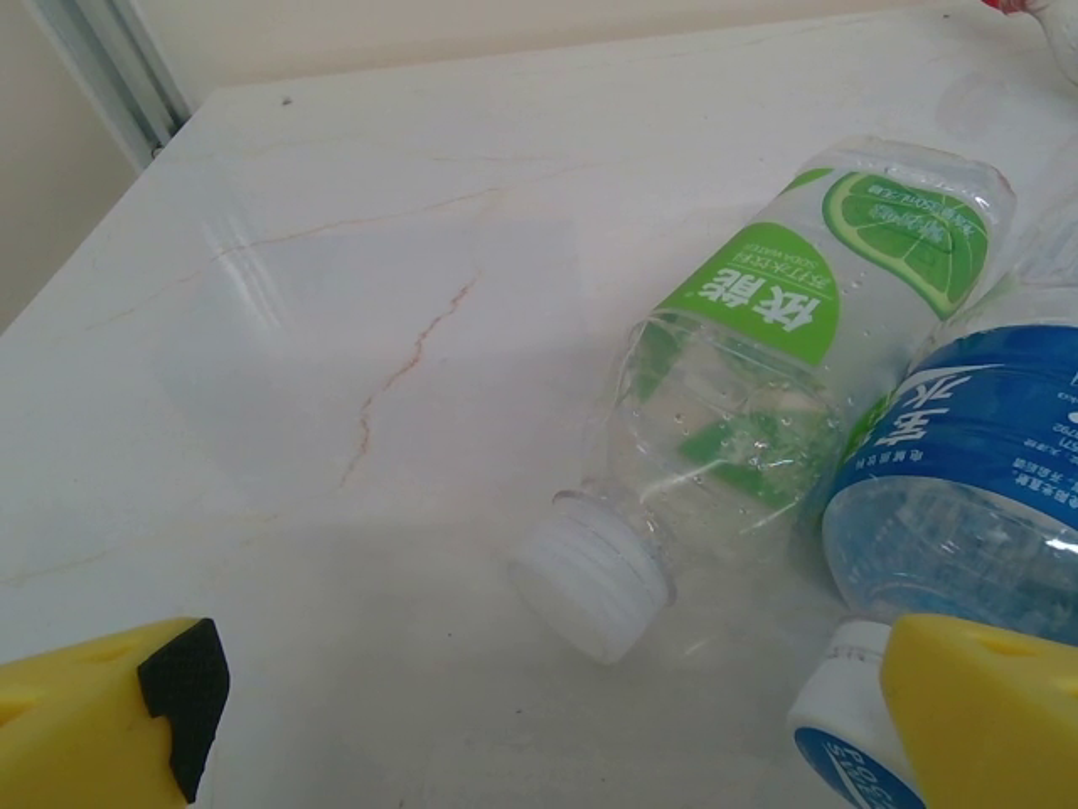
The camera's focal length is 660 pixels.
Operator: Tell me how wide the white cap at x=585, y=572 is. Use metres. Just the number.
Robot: 0.029
